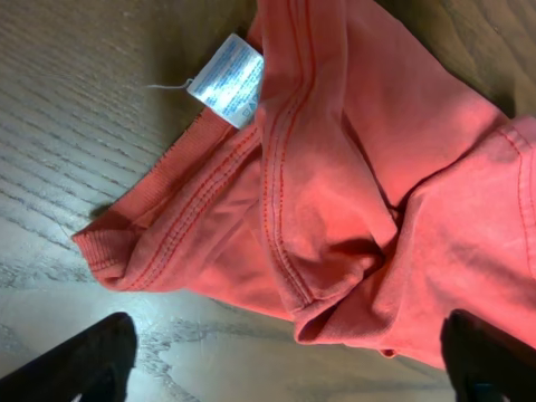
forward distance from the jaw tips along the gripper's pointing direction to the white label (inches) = 3.6
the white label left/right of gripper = left
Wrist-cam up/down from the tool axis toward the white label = up
